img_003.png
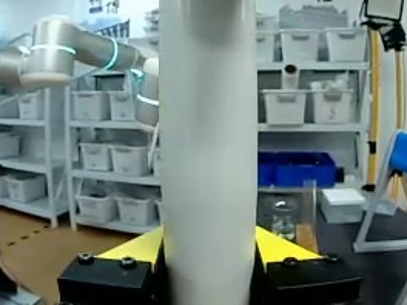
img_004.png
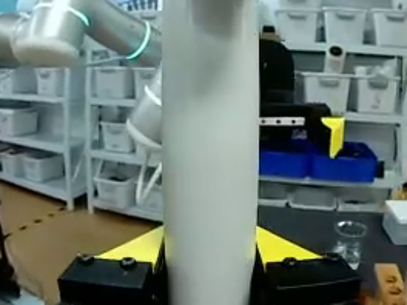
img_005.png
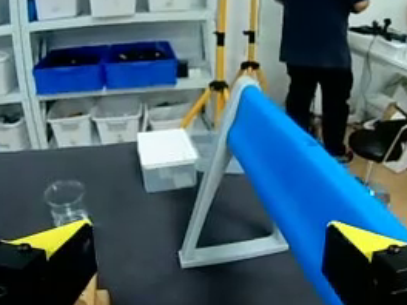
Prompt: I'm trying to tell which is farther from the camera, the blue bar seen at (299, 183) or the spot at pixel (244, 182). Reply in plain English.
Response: Given the blue bar seen at (299, 183) and the spot at pixel (244, 182), the farther one from the lens is the spot at pixel (244, 182).

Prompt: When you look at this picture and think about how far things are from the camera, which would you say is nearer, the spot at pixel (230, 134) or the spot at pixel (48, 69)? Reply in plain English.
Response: Between the spot at pixel (230, 134) and the spot at pixel (48, 69), the one that comes first in depth is the spot at pixel (230, 134).

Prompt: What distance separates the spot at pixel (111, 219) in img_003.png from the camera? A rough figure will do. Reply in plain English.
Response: The spot at pixel (111, 219) in img_003.png sits 261 centimetres from the camera.

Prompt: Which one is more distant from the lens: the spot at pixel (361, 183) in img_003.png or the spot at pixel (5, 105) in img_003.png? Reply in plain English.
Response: Depth comparison of the spot at pixel (361, 183) in img_003.png and the spot at pixel (5, 105) in img_003.png: the farther is the spot at pixel (5, 105) in img_003.png.

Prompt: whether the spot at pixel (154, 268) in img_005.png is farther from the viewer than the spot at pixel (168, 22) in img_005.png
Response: no

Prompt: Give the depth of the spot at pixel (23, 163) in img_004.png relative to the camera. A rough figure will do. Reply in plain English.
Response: The range from the camera to the spot at pixel (23, 163) in img_004.png is 289 centimetres.

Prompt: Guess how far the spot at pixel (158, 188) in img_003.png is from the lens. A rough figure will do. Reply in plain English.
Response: The depth of the spot at pixel (158, 188) in img_003.png is 276 centimetres.

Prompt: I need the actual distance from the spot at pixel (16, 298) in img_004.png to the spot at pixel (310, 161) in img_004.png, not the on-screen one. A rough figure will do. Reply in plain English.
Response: The spot at pixel (16, 298) in img_004.png and the spot at pixel (310, 161) in img_004.png sit about 172 centimetres from each other.

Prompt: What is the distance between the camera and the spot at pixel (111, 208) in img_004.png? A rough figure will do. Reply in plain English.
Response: By my estimate, the spot at pixel (111, 208) in img_004.png is 252 centimetres from the camera.

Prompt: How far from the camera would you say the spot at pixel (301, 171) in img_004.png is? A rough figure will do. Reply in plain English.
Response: The estimated depth of the spot at pixel (301, 171) in img_004.png from the camera is 195 centimetres.

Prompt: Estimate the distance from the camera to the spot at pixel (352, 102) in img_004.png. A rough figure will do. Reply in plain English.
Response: The distance between the lens and the spot at pixel (352, 102) in img_004.png is 191 centimetres.

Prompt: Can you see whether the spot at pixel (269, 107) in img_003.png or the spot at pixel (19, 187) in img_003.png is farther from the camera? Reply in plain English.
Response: Comparing the spot at pixel (269, 107) in img_003.png with the spot at pixel (19, 187) in img_003.png, the object at greater depth is the spot at pixel (19, 187) in img_003.png.

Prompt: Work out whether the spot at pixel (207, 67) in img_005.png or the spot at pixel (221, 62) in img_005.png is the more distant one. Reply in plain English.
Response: From the camera's viewpoint, the farther of the spot at pixel (207, 67) in img_005.png and the spot at pixel (221, 62) in img_005.png is the spot at pixel (207, 67) in img_005.png.

